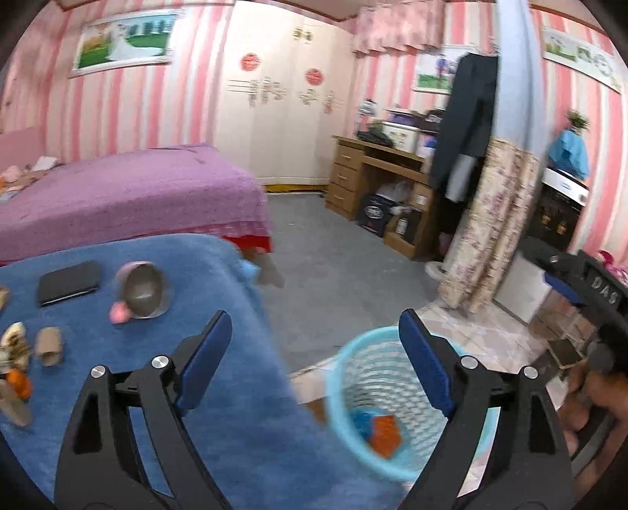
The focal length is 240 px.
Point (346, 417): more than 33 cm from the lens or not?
No
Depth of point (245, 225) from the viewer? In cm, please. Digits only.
109.8
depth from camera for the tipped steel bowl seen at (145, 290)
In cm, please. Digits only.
29.4
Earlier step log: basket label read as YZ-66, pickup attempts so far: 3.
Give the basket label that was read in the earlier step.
The basket label was read as YZ-66.
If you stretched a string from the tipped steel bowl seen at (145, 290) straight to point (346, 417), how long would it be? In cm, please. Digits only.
32.0
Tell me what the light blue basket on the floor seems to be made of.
It seems to be made of plastic.
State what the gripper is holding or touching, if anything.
The gripper is not holding anything; its fingers are open and empty.
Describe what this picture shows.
A bedroom with pink striped walls, a bed with a purple cover, a white wardrobe and a wooden desk is seen past a gripper's open fingers, with a blue cloth-covered surface holding small items and a light blue basket in front.
